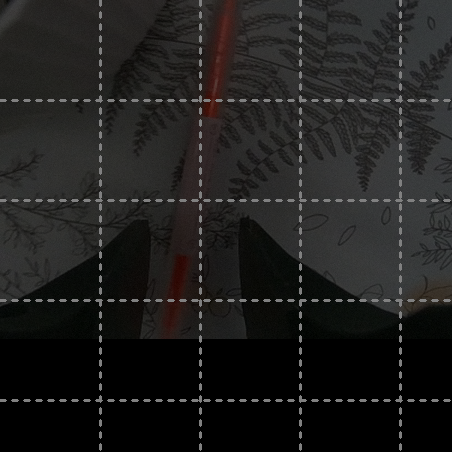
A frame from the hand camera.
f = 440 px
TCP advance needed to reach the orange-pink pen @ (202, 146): 0.8 inches
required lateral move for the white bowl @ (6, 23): left
